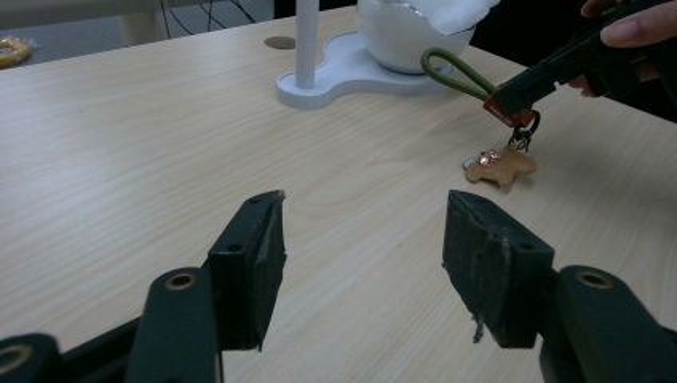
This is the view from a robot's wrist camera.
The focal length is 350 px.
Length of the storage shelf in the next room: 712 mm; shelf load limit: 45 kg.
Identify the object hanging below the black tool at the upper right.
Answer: It is a small brown animal-shaped charm on a keychain.
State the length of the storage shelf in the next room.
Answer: 712 mm
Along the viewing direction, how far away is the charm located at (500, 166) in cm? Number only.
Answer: 29.5
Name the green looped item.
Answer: It is a cord loop attached to the keychain.
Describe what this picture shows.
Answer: Two dark gripper fingers reach over a light wood-grain table, where a hand at the upper right holds a black tool with a keychain near a white bowl-like object on a grey base.
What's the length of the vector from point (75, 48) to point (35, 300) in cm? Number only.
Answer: 212.3
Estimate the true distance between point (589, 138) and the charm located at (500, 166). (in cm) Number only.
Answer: 15.3
